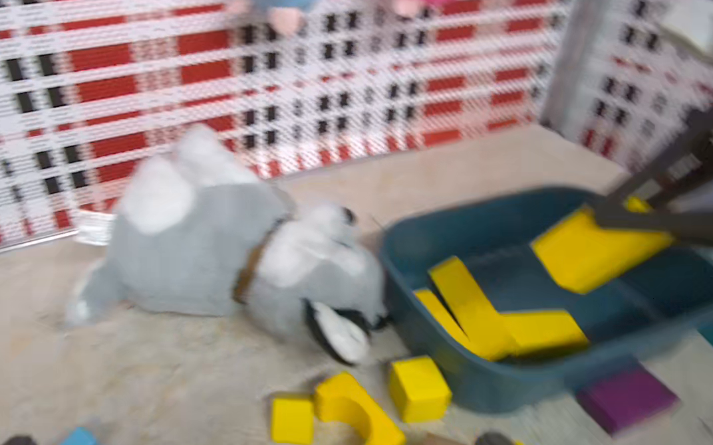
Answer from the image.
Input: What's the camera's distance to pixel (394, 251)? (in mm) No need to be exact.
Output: Approx. 419 mm
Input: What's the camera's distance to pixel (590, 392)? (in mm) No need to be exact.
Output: Approx. 379 mm
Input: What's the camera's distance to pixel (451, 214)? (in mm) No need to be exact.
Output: Approx. 445 mm
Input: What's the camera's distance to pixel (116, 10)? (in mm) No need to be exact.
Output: Approx. 416 mm
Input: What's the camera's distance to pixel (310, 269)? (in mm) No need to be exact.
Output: Approx. 334 mm
